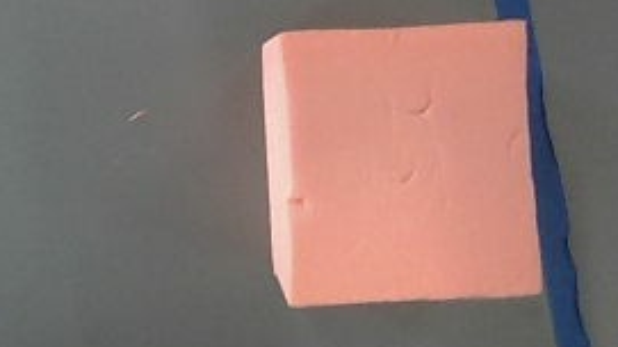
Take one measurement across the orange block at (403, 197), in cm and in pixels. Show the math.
Physical span ≈ 6.2 cm
Edge pixels: (395, 28), (408, 300)
Span in the image = √((408 - 395)² + (300 - 28)²) = 272 px
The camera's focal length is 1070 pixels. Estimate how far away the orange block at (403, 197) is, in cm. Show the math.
Depth = focal length × physical span / span in the image = 1070 × 6.2 / 272 = 24.4 cm
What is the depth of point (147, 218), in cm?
30.1
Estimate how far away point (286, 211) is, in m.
0.246
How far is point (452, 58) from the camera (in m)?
0.243
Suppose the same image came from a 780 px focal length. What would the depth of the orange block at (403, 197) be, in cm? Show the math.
Depth = focal length × physical span / span in the image = 780 × 6.2 / 272 = 17.8 cm
